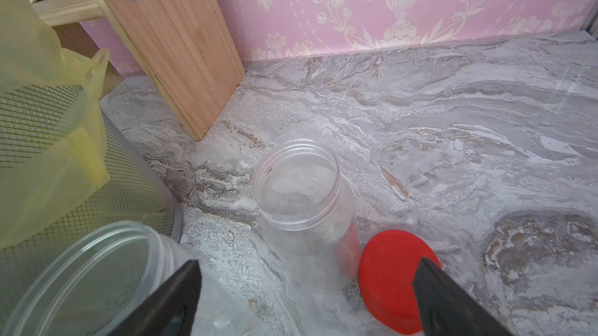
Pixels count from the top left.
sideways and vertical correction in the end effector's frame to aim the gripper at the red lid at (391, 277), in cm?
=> 7.1 to the right / 9.8 down
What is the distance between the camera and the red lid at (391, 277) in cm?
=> 19.8
